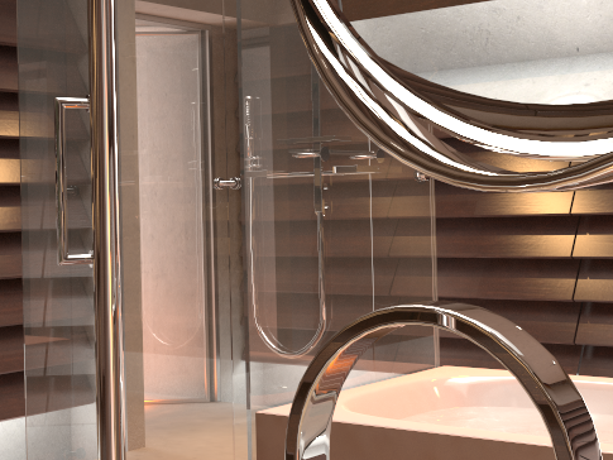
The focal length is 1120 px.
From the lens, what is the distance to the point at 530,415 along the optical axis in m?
3.13

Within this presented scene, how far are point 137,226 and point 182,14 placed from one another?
0.77 metres

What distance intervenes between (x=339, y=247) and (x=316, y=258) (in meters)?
0.11

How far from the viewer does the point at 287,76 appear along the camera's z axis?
2.99 meters

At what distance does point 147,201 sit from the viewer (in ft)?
12.4

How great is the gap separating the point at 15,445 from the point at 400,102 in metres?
4.75

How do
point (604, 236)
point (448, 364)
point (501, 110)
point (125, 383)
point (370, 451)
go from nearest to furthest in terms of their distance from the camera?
point (501, 110)
point (370, 451)
point (125, 383)
point (604, 236)
point (448, 364)

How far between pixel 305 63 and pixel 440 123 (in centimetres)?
275

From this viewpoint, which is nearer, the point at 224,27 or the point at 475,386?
the point at 475,386

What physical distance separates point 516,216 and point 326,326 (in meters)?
2.28

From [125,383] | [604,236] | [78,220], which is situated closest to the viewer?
[78,220]

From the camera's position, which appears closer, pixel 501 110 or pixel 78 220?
pixel 501 110

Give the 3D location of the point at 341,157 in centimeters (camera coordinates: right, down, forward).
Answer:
(10, -21, 317)

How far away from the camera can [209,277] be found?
158 inches

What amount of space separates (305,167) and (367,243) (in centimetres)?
35

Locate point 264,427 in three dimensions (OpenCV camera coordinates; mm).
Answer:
(-103, 495, 2836)

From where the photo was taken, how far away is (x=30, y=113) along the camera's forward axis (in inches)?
128

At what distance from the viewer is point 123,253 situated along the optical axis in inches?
146

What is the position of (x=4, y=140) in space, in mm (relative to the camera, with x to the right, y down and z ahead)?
(-1247, -370, 4677)

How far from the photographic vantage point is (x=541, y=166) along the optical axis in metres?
4.98

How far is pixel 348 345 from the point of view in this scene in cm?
54

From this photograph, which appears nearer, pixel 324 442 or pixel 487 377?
pixel 324 442

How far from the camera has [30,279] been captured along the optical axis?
10.8 ft
